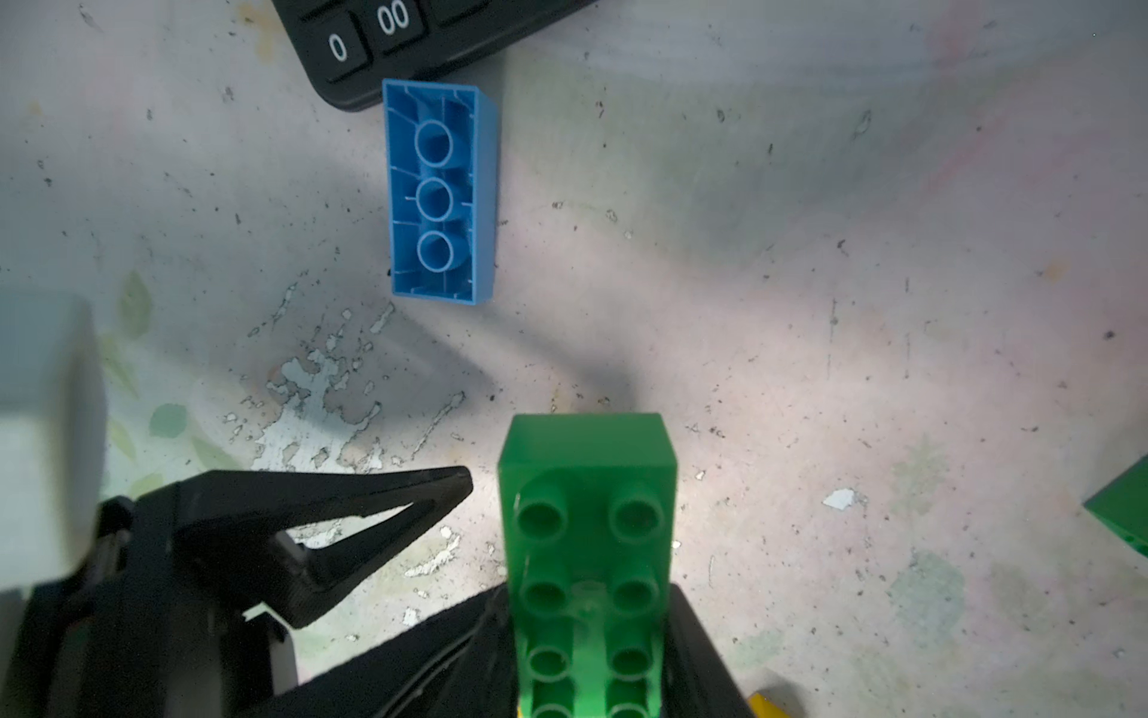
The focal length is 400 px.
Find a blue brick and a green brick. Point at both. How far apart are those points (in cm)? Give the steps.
Blue brick: pixel (440, 118), depth ≈ 13.8 cm
Green brick: pixel (607, 671), depth ≈ 8.4 cm
Offset in the image plane ≈ 14.9 cm
Depth offset = 13.8 - 8.4 = 5.4 cm
Straight-line distance = sqrt(offset in the image plane^2 + depth offset^2) = sqrt(14.9^2 + 5.4^2) = 15.8 cm
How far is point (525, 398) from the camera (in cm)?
18.2
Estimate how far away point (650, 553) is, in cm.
7.6
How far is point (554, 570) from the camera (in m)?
0.08
